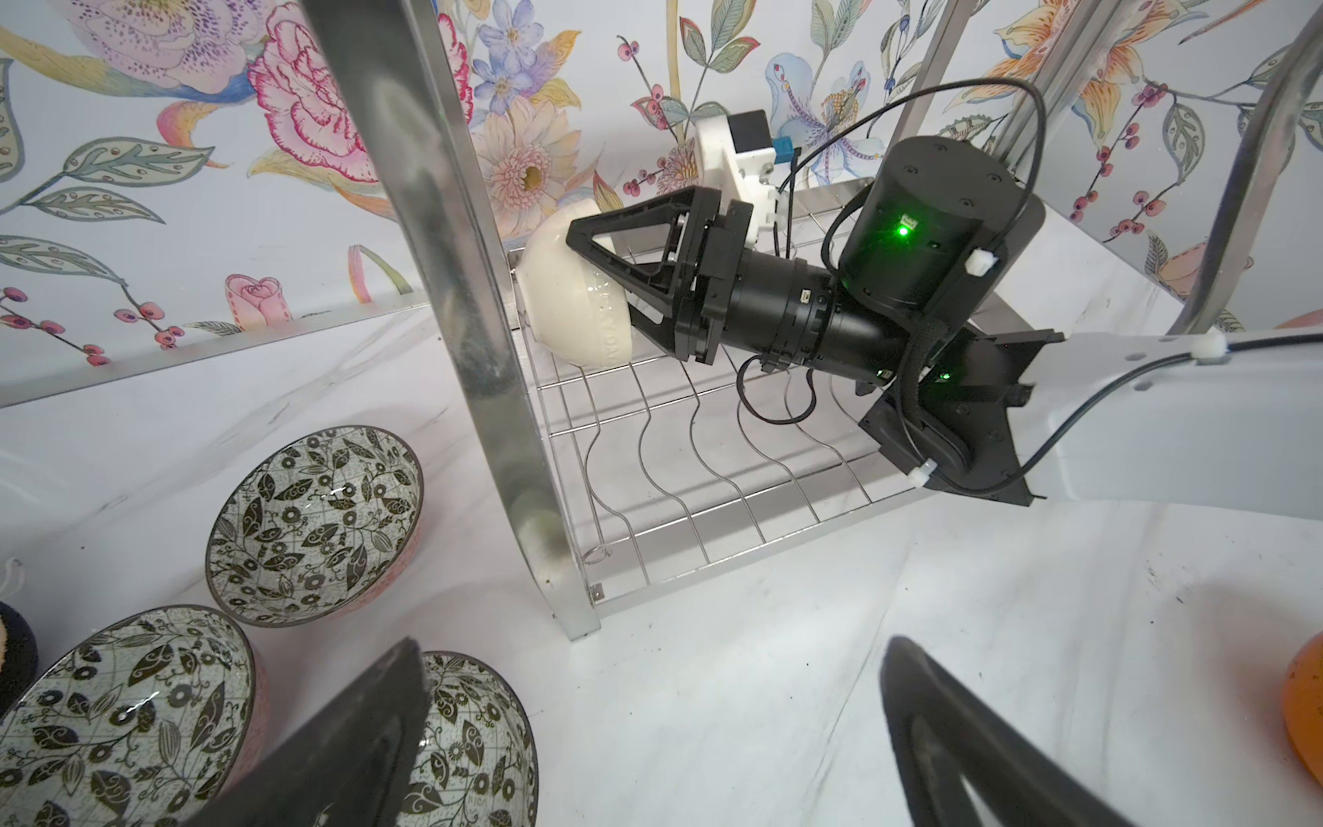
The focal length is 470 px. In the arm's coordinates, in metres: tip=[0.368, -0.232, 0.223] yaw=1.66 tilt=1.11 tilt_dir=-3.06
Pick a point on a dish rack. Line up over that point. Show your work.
Dish rack: at (691, 489)
Going straight down, the gripper lands at: (645, 737)
Error right in the picture ≈ 0.034 m
Error up in the picture ≈ 0.145 m
Picture right, in the arm's axes = (cos(yaw), sin(yaw)) = (cos(1.66), sin(1.66)) = (-0.089, 0.996)
Picture up, in the arm's axes = (-sin(yaw), cos(yaw)) = (-0.996, -0.089)
Move = error right × picture right + error up × picture up = 0.034 × (-0.089, 0.996) + 0.145 × (-0.996, -0.089) = (-0.147, 0.021) m
Target = tip + move = (0.368, -0.232) + (-0.147, 0.021) = (0.221, -0.211) m
Distance to move = √((-0.147)² + 0.021²) = 0.148 m
Lined up before the move (within 0.02 m)? 0.148 ≥ 0.02, so no
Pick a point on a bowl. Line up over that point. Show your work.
Bowl: at (314, 532)
Going straight down, the gripper lands at: (645, 737)
Error right in the picture ≈ -0.223 m
Error up in the picture ≈ 0.108 m
Picture right, in the arm's axes = (cos(yaw), sin(yaw)) = (cos(1.66), sin(1.66)) = (-0.089, 0.996)
Picture up, in the arm's axes = (-sin(yaw), cos(yaw)) = (-0.996, -0.089)
Move = error right × picture right + error up × picture up = -0.223 × (-0.089, 0.996) + 0.108 × (-0.996, -0.089) = (-0.088, -0.232) m
Target = tip + move = (0.368, -0.232) + (-0.088, -0.232) = (0.280, -0.464) m
Distance to move = √((-0.088)² + (-0.232)²) = 0.248 m
Lined up before the move (within 0.02 m)? 0.248 ≥ 0.02, so no
